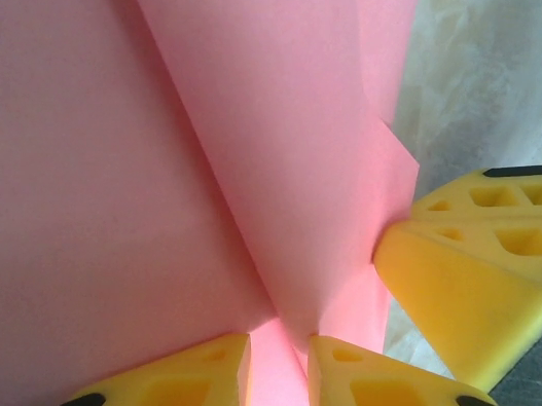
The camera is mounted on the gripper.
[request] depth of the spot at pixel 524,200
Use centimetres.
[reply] Approx. 9.4 centimetres.
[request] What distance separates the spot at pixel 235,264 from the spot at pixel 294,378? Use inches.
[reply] Approx. 2.1 inches.
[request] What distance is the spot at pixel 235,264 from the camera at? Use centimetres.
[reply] Approx. 8.1 centimetres.
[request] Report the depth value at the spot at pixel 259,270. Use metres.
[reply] Approx. 0.084 metres.
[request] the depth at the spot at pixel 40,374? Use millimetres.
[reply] Approx. 63 millimetres.
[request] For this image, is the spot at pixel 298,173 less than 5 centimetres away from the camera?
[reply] Nope.
